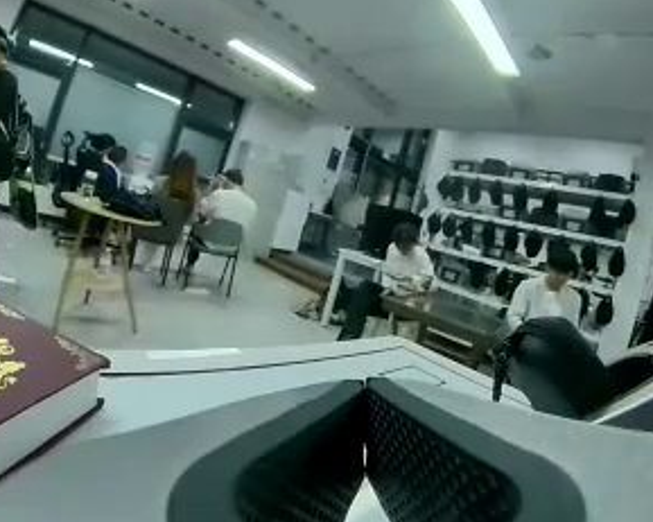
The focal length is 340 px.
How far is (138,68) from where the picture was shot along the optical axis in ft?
13.08

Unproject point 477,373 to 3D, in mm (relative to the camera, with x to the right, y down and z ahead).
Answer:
(275, 218, 593)

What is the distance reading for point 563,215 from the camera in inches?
106.61

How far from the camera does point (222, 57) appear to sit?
174.62 inches

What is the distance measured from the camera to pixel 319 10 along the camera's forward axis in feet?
8.93

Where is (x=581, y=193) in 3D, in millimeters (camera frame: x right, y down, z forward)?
(2232, -535, 2459)

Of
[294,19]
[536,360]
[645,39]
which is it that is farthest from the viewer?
[294,19]

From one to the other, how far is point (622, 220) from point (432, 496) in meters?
3.35

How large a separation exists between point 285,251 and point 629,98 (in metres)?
5.26

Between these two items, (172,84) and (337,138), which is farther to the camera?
(337,138)

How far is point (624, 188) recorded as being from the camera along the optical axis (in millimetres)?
2331

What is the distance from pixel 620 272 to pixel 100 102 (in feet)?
20.17

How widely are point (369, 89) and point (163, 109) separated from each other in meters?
2.95

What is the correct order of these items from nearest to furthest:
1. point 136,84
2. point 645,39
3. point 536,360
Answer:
point 536,360
point 645,39
point 136,84

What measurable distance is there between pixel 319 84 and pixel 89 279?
362.1cm

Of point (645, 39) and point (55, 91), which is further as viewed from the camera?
point (55, 91)

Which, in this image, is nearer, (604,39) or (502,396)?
(502,396)

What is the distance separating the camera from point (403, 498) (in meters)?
0.10

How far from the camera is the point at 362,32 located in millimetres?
2919

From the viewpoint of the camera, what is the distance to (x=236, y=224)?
3161 mm

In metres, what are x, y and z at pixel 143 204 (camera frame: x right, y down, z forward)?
(-1.050, -0.296, 1.836)

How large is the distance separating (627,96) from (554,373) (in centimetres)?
368.9

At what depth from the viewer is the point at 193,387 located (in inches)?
14.00
